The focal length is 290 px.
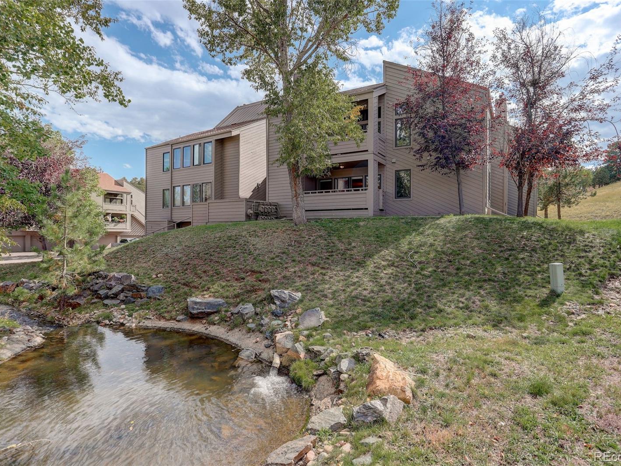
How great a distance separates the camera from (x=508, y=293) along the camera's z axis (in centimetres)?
847

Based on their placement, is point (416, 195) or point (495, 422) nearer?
point (495, 422)

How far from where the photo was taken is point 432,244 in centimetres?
1169

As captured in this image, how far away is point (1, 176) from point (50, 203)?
16195 mm

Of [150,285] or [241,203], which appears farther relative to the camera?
[241,203]

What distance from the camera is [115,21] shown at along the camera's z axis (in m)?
10.3

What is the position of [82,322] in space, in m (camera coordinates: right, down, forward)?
(-8.52, 3.35, 11.19)

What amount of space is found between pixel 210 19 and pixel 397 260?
45.9ft

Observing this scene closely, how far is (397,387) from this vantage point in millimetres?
4642

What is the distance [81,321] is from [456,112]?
61.5 ft

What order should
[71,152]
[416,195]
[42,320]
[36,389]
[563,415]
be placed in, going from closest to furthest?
[563,415] → [36,389] → [42,320] → [416,195] → [71,152]

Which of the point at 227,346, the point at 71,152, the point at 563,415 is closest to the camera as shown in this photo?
the point at 563,415

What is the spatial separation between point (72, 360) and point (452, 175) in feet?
58.0

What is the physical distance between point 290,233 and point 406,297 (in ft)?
22.5

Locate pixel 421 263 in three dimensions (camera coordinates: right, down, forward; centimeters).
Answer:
(401, 111, 1056)

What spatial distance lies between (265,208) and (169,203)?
10203mm

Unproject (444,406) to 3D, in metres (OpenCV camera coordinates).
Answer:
(1.94, 2.51, 4.23)

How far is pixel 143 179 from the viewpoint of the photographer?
235 ft

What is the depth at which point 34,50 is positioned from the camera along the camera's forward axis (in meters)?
6.90

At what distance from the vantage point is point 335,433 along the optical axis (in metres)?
4.25

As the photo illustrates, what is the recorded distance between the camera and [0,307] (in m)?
13.4

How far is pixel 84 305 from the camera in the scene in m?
12.3

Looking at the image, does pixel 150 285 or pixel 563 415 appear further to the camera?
pixel 150 285
